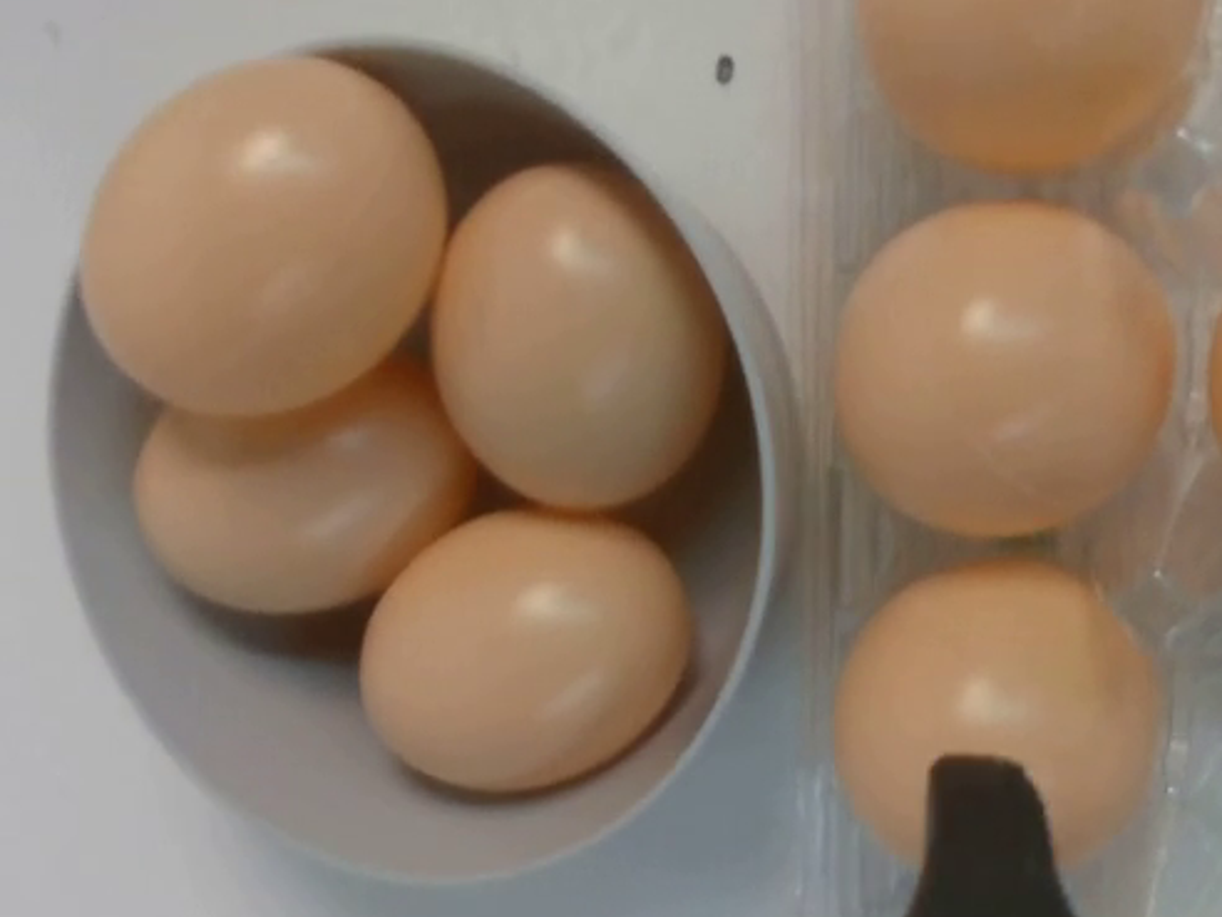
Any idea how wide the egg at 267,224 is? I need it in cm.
Roughly 5.4 cm.
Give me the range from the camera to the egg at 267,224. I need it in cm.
Roughly 20.3 cm.
